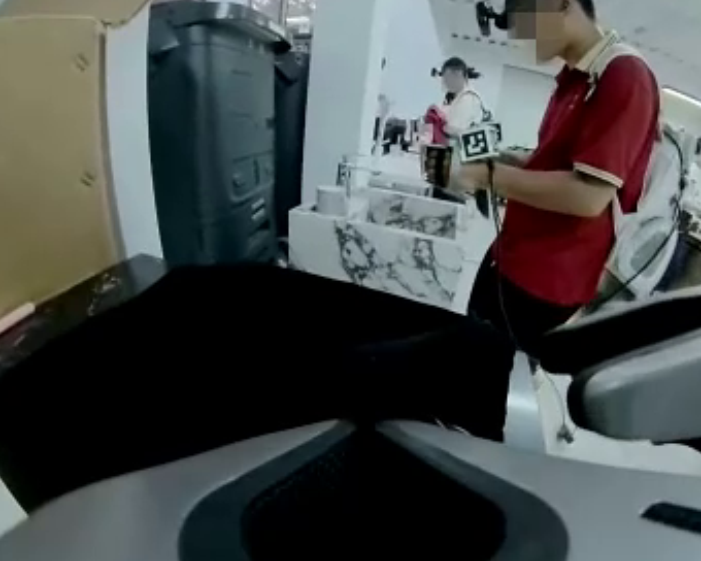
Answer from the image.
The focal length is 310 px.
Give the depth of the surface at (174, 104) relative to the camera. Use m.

Around 0.671m.

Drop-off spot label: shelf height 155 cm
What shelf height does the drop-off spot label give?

The label gives a shelf height of 155 cm.

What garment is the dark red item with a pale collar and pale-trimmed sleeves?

Shirt

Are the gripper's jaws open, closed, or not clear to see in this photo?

Not clear to see

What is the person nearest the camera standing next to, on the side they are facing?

A white marble-patterned counter

